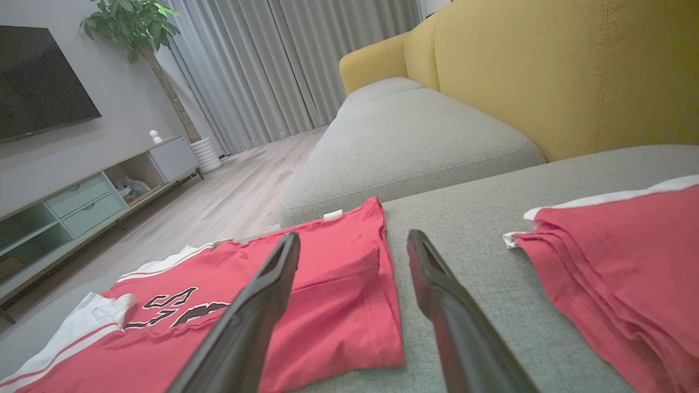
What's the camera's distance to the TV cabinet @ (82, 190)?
I'd estimate 1.731 meters.
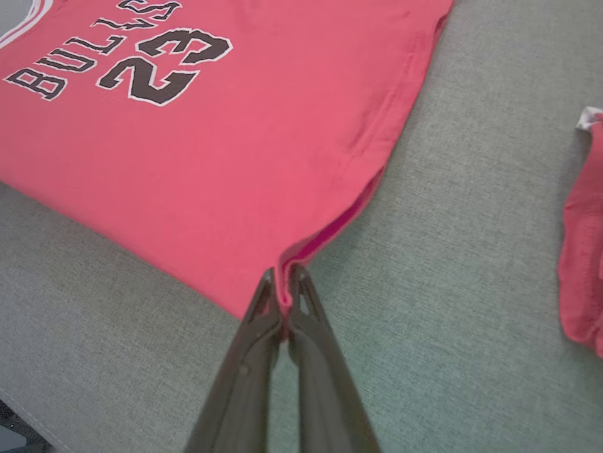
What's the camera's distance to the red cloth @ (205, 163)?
I'd estimate 0.184 meters.
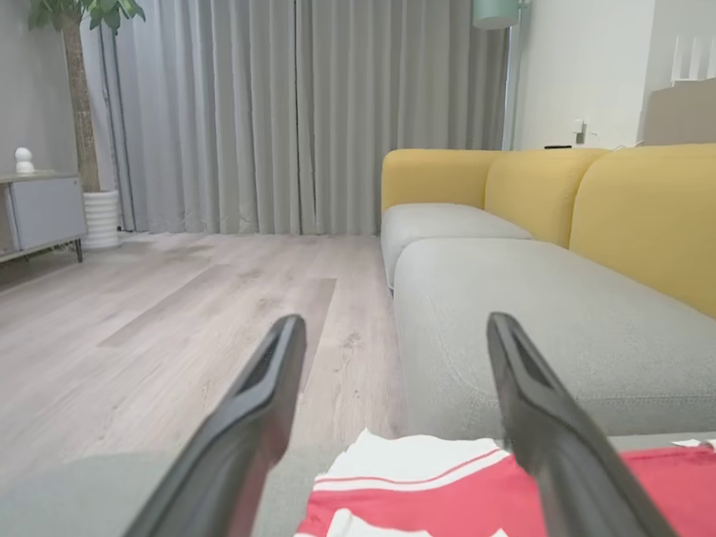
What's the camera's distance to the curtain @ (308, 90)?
I'd estimate 3.496 meters.
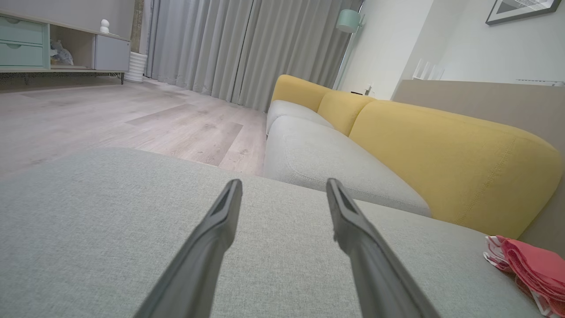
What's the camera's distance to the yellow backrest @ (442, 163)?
I'd estimate 0.805 meters.
